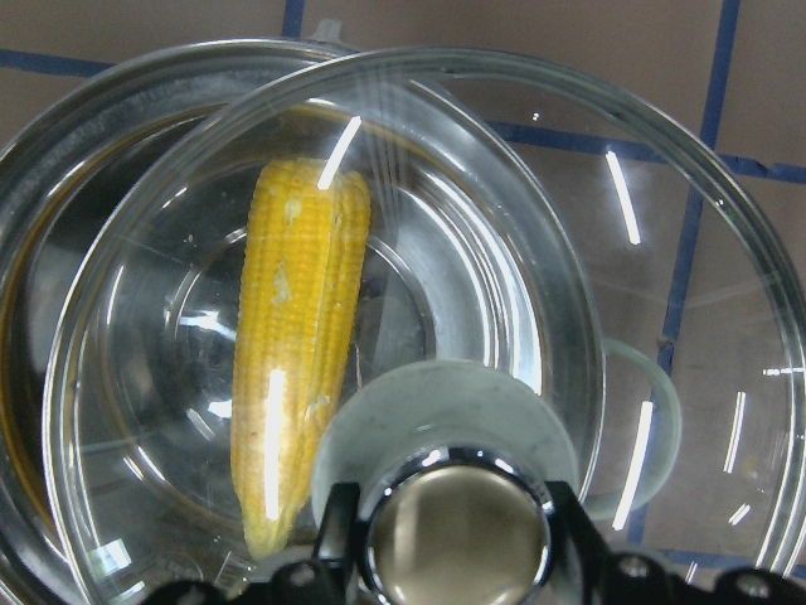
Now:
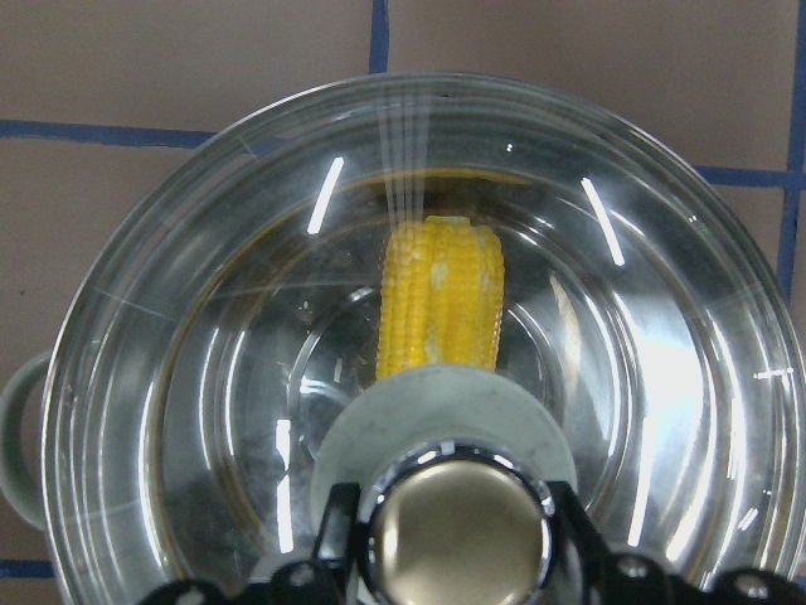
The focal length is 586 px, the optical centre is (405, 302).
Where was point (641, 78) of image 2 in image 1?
[557, 45]
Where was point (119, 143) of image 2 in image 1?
[36, 70]
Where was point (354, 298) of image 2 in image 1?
[234, 237]
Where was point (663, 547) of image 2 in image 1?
hidden
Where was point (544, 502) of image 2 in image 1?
moved
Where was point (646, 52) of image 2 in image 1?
[564, 18]
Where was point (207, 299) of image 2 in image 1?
[51, 212]
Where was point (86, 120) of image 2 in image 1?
[6, 46]
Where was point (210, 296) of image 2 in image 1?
[55, 210]
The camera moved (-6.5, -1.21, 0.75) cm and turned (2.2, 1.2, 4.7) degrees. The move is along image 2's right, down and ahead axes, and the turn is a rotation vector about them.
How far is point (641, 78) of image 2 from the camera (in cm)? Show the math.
In image 1: (557, 45)
Lens distortion: small
Without the rotation = (557, 45) rotated by (-2.2, -1.2, -4.7) degrees = (521, 62)
Disparity in x = 521 - 641 = -120 px
Pixels from centre = 521 - 405 = 116 px
Depth = (focal length * move right - pixels from centre * move ahead) / disparity = (586 * (-6.5) - 116 * 0.75) / (-120) = (-3809 - 87) / (-120) = -3896 / (-120) = 32.5 cm
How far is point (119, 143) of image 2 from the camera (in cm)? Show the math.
In image 1: (36, 70)
Lens distortion: small
Without the rotation = (36, 70) rotated by (-2.2, -1.2, -4.7) degrees = (7, 124)
Disparity in x = 7 - 119 = -112 px
Pixels from centre = 7 - 405 = -398 px
Depth = (focal length * move right - pixels from centre * move ahead) / disparity = (586 * (-6.5) - (-398) * 0.75) / (-112) = (-3809 - (-298.5)) / (-112) = -3510.5 / (-112) = 31.3 cm
